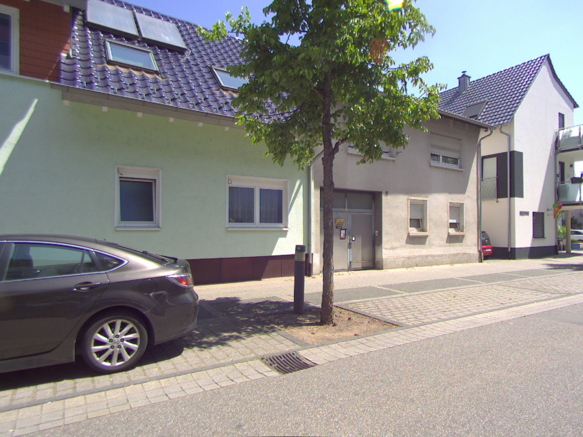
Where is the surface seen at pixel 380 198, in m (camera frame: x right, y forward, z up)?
(3.24, 13.14, 0.70)

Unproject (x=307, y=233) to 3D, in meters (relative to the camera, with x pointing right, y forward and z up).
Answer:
(0.49, 11.07, -0.43)

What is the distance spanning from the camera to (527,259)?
17.1 m

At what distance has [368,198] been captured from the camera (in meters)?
13.4

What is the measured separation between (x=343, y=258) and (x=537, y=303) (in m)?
6.08

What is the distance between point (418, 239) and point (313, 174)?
5.67 meters

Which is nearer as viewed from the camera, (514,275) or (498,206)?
(514,275)

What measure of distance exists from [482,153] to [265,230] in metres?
15.1

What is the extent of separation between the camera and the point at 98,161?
8.07 meters

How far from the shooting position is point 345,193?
1270cm

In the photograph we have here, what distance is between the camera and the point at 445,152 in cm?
1565

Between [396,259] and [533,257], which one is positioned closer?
[396,259]

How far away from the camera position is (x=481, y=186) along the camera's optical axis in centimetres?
1956

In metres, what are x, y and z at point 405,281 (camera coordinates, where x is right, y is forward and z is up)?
(3.20, 10.04, -1.70)

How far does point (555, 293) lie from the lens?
847 centimetres

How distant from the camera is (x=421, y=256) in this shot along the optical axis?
14.3m

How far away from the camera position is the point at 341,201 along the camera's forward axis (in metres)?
12.5

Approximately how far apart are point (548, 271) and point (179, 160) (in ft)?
41.6

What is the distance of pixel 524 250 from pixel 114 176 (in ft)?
64.8

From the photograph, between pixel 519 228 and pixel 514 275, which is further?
pixel 519 228

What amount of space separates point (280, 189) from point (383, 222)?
4573mm

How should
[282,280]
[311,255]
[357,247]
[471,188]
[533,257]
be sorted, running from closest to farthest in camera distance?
1. [282,280]
2. [311,255]
3. [357,247]
4. [471,188]
5. [533,257]

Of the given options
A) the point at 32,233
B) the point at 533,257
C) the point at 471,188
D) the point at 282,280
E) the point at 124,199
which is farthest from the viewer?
the point at 533,257
